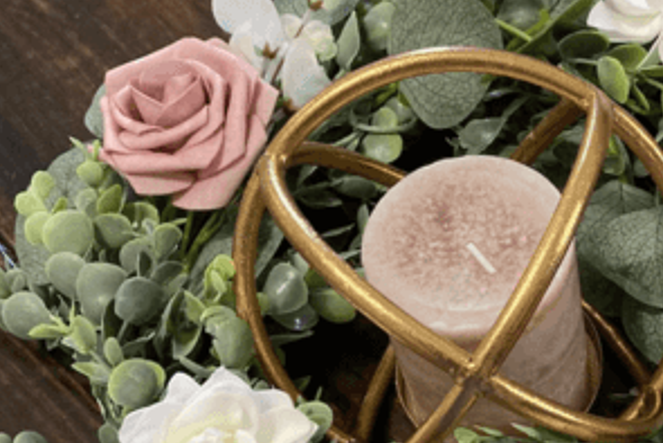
Depth of the blush pillar candle at pixel x=475, y=277 from the viewer?
59.1 centimetres.
What is the direct line distance between the blush pillar candle at pixel x=475, y=277 and the gold metal orb candle holder at pixel x=522, y=295?
6.3 centimetres.
I'm wondering whether the blush pillar candle at pixel x=475, y=277 is less wide than 4 centimetres. Answer yes or no.
No.
Give me the longest visible dimension of the blush pillar candle at pixel x=475, y=277.
10.0 centimetres.
